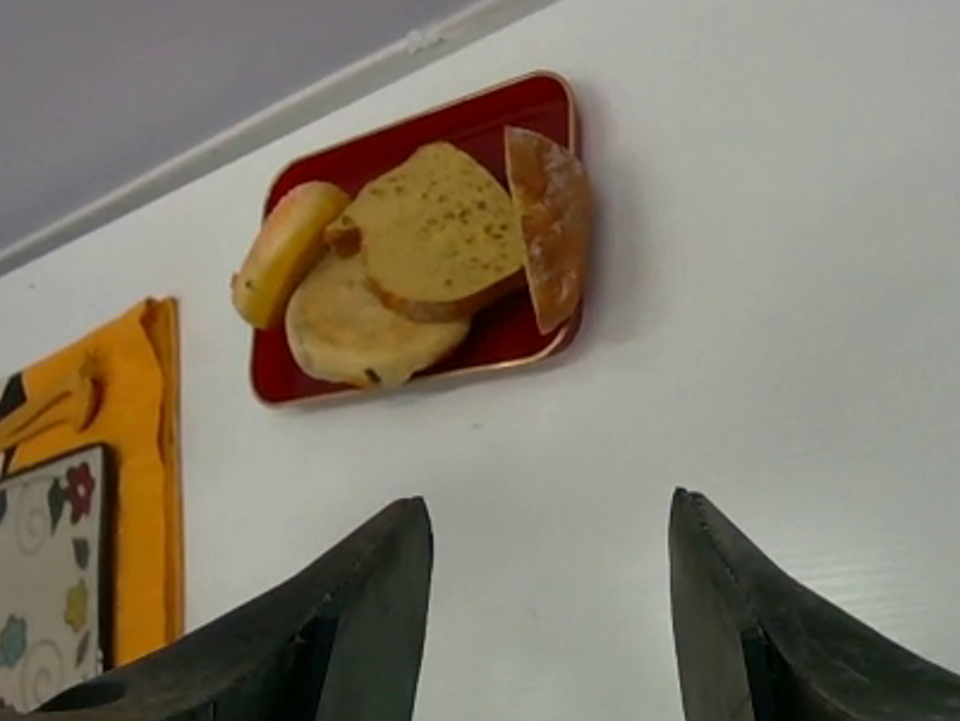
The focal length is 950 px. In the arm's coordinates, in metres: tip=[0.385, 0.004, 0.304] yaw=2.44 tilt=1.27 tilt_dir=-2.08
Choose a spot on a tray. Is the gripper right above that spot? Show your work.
Tray: pixel (506, 338)
Spot straight below the gripper: (935, 635)
Gap right in the image: about -0.192 m
Gap up in the image: about 0.159 m
Image right, in the arm's axes = (cos(yaw), sin(yaw)) = (cos(2.44), sin(2.44)) = (-0.764, 0.645)
Image up, in the arm's axes = (-sin(yaw), cos(yaw)) = (-0.645, -0.764)
Move = gap right * image right + gap up * image up = -0.192 * (-0.764, 0.645) + 0.159 * (-0.645, -0.764) = (0.044, -0.245) m
Target = tip + move = (0.385, 0.004) + (0.044, -0.245) = (0.429, -0.241) m
Distance to move = sqrt(0.044^2 + (-0.245)^2) = 0.249 m
Lined up (within 0.02 m)? 0.249 >= 0.02, so no
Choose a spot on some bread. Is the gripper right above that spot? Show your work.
Bread: pixel (345, 336)
Spot straight below the gripper: (935, 635)
Gap right in the image: about -0.264 m
Gap up in the image: about 0.162 m
Image right, in the arm's axes = (cos(yaw), sin(yaw)) = (cos(2.44), sin(2.44)) = (-0.764, 0.645)
Image up, in the arm's axes = (-sin(yaw), cos(yaw)) = (-0.645, -0.764)
Move = gap right * image right + gap up * image up = -0.264 * (-0.764, 0.645) + 0.162 * (-0.645, -0.764) = (0.097, -0.294) m
Target = tip + move = (0.385, 0.004) + (0.097, -0.294) = (0.482, -0.290) m
Distance to move = sqrt(0.097^2 + (-0.294)^2) = 0.310 m
Lined up (within 0.02 m)? 0.310 >= 0.02, so no
